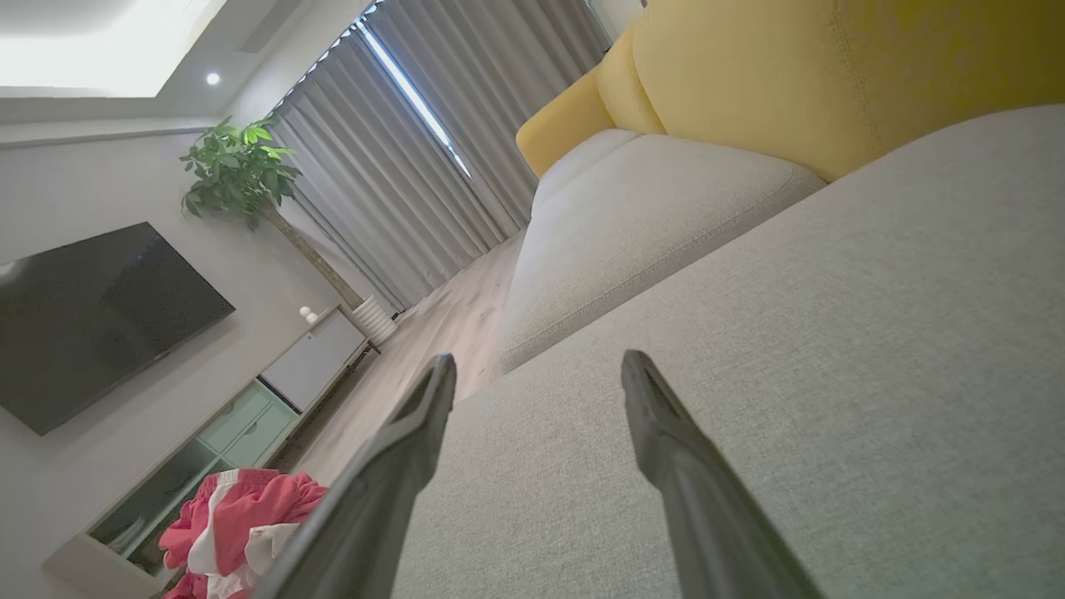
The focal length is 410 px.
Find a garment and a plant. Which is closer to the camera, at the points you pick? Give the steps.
Garment: at (241, 520), depth ≈ 37.8 cm
Plant: at (241, 170), depth ≈ 281.4 cm
Comparison: 37.8 < 281.4
Answer: garment
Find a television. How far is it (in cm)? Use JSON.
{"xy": [91, 316], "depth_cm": 190.2}
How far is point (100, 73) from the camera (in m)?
2.302
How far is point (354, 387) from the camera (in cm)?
282.8
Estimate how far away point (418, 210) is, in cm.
375.6
